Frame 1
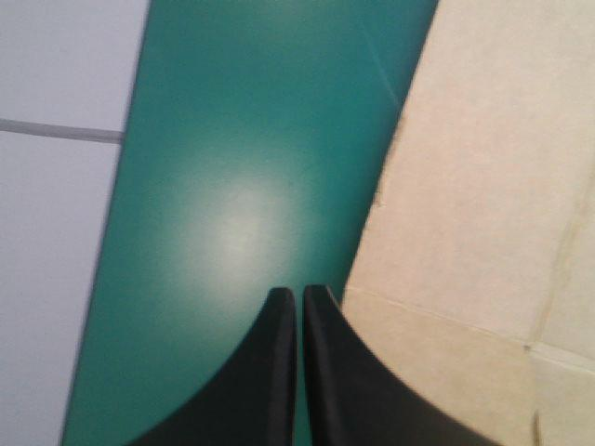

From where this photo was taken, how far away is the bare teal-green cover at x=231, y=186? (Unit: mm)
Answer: Approximately 274 mm
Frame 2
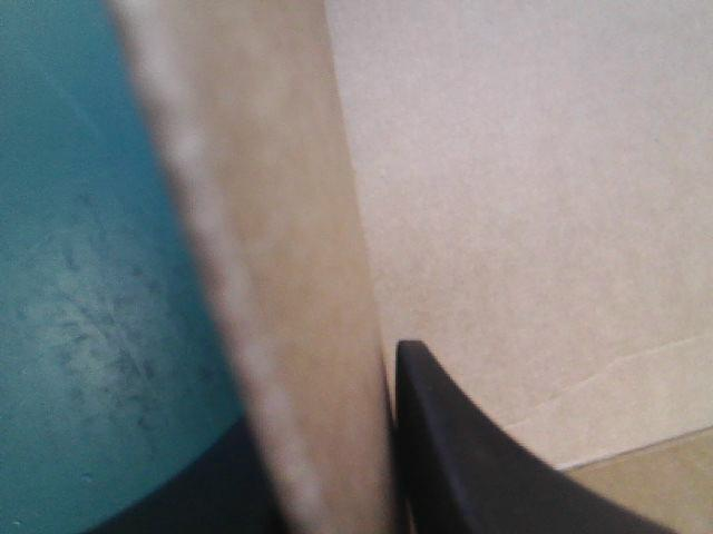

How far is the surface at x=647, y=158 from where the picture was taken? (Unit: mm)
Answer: Approximately 171 mm
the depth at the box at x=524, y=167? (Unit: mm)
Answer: Approximately 170 mm
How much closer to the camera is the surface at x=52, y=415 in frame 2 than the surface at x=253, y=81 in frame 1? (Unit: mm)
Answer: 99 mm
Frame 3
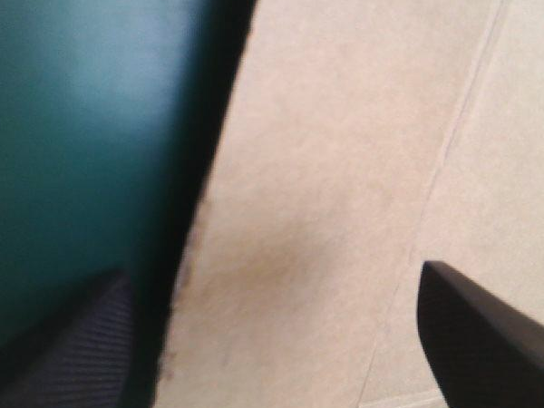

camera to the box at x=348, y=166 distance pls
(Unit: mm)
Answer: Approximately 138 mm
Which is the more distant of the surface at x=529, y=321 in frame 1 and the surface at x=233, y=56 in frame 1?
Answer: The surface at x=233, y=56 in frame 1
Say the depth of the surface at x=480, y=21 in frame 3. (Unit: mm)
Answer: Approximately 145 mm
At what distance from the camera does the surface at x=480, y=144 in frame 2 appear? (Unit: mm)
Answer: Approximately 168 mm
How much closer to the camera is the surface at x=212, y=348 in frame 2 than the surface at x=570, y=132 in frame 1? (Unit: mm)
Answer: 56 mm
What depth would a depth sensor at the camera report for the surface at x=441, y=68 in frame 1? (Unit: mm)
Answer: Approximately 245 mm
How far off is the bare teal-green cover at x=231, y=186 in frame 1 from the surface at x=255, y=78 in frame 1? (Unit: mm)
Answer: Approximately 66 mm
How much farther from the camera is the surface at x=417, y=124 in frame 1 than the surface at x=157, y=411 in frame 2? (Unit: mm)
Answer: 71 mm
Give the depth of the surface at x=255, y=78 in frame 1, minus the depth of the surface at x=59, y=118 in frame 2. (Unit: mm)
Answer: 117 mm
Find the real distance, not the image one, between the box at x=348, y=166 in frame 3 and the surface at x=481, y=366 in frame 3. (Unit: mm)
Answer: Approximately 67 mm
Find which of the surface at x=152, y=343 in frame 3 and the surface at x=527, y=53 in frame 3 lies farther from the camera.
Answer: The surface at x=527, y=53 in frame 3
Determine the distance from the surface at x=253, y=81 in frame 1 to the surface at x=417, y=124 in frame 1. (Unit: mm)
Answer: Approximately 99 mm
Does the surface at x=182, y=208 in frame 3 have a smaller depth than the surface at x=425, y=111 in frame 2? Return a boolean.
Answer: True
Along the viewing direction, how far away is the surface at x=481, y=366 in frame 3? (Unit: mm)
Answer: Approximately 90 mm
